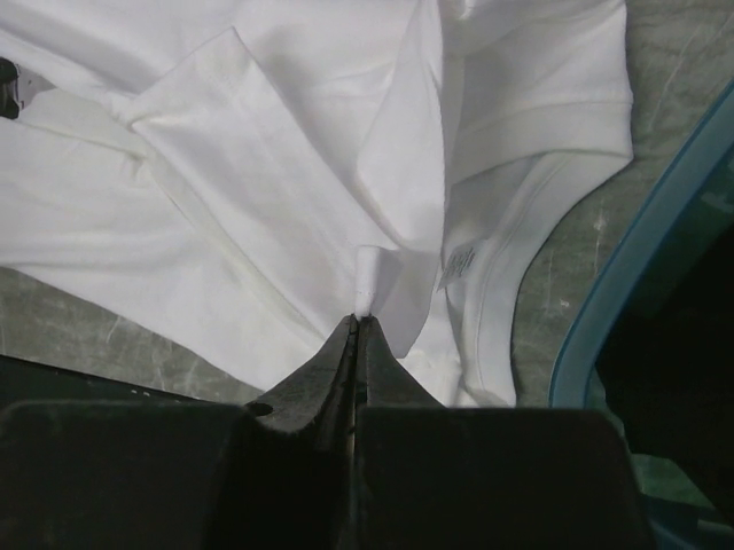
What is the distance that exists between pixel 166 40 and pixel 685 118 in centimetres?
27.8

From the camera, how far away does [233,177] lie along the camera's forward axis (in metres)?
0.23

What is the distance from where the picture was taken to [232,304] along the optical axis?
0.982 ft

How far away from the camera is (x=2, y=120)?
0.31m

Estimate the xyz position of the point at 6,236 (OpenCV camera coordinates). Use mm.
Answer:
(-277, -27, 333)

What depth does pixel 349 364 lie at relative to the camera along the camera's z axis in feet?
0.33

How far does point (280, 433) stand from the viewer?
4.2 centimetres

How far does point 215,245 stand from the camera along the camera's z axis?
0.29 m

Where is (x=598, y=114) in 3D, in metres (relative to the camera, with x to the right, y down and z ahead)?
(0.105, -0.075, 0.212)

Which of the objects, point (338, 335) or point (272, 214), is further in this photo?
point (272, 214)

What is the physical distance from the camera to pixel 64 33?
26.0cm

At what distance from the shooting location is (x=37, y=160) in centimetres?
31.2

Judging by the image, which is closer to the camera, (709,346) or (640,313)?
(709,346)

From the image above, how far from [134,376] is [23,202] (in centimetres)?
14.9

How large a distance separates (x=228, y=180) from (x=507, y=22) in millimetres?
157

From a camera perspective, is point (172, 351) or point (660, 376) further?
point (172, 351)

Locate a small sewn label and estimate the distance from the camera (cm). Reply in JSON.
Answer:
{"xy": [457, 266], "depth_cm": 25.8}

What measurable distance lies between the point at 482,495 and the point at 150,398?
14.32 inches
